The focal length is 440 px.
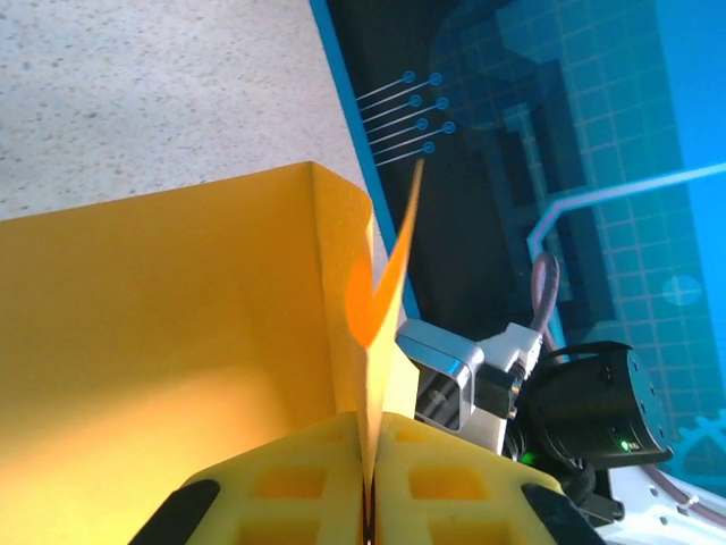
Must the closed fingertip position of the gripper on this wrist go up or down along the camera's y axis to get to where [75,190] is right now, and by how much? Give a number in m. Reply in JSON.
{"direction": "up", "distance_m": 0.092}

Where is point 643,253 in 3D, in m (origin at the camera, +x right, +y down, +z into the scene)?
(0.386, -0.025, 0.602)

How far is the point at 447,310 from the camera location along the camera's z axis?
0.771 meters

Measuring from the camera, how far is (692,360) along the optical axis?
607mm

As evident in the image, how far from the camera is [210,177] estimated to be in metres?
0.421

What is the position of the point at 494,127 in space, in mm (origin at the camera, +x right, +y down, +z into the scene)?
(194, -213, 652)

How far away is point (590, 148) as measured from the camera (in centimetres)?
60.0

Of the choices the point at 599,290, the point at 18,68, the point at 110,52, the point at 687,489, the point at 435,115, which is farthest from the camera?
the point at 435,115

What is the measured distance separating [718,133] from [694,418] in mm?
391

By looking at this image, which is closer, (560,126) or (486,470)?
(486,470)

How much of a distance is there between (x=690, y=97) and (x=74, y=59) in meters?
0.651

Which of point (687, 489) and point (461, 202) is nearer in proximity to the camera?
point (687, 489)

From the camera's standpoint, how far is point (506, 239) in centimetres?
69.0

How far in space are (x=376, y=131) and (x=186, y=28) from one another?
0.363 m

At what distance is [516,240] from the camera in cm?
68.3

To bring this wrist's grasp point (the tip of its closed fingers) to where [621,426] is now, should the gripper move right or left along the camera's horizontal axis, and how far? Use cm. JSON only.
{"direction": "right", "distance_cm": 13.6}

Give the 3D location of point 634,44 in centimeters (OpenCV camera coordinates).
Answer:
(34.0, -28.4, 54.6)

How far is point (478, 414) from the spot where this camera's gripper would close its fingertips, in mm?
124

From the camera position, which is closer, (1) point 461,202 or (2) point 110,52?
(2) point 110,52

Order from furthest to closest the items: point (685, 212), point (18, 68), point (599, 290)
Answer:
1. point (599, 290)
2. point (685, 212)
3. point (18, 68)

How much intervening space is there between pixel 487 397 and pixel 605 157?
1.734 feet

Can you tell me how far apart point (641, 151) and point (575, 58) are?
15.0cm

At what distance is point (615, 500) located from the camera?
0.984ft

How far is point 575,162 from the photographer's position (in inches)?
24.18

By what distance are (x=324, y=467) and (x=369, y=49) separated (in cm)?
74.5

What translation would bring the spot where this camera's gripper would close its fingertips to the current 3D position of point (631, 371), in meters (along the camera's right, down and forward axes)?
(0.145, 0.020, 0.146)

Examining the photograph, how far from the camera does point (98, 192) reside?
12.78 inches
